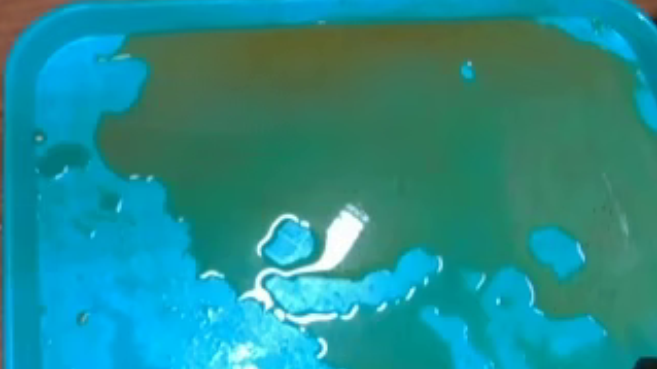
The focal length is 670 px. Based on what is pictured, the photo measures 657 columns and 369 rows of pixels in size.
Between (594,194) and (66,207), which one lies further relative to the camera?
(594,194)

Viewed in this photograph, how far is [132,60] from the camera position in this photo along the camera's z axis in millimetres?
371

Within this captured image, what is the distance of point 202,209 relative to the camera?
0.349 metres

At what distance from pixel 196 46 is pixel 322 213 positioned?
0.402 feet

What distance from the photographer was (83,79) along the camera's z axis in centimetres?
36.0

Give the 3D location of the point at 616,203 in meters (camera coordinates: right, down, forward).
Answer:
(0.171, 0.011, 0.407)

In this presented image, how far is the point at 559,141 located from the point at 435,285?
0.128 metres

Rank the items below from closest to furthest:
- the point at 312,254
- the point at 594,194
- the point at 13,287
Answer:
the point at 13,287
the point at 312,254
the point at 594,194

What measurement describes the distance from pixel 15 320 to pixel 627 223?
1.105 feet

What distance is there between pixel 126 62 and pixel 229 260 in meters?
0.128

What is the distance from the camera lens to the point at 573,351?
36.5 centimetres

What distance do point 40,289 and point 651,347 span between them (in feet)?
1.055

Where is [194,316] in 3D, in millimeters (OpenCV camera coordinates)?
(-66, 64, 327)

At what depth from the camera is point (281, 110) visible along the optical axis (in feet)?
1.248

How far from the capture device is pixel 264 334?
332 mm

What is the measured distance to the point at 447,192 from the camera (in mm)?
385

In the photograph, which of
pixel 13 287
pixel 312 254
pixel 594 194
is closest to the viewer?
pixel 13 287

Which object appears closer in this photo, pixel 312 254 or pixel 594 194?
pixel 312 254

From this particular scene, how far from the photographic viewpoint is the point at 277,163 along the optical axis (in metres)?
0.368

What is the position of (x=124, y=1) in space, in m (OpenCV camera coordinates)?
(-0.117, -0.105, 0.372)

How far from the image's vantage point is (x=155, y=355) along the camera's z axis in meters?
0.316

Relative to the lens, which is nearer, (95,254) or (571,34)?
(95,254)

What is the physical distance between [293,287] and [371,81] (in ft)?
0.443
